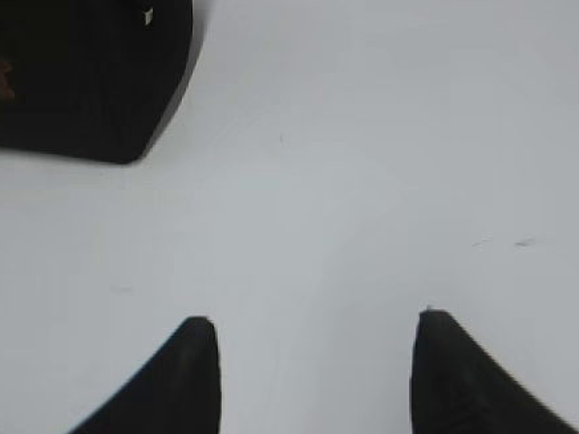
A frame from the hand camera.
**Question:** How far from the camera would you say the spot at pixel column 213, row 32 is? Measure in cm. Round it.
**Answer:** The camera is 48 cm from the spot at pixel column 213, row 32.

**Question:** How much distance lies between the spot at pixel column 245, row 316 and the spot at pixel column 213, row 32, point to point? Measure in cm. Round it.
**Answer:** Around 22 cm.

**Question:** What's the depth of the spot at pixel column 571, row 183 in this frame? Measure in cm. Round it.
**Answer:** Depth: 40 cm.

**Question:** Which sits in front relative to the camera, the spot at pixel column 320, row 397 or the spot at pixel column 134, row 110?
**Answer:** The spot at pixel column 320, row 397 is closer to the camera.

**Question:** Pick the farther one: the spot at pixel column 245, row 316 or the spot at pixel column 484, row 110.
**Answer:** The spot at pixel column 484, row 110 lies farther out.

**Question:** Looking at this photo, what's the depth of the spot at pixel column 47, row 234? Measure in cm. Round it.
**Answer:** 40 cm, roughly.

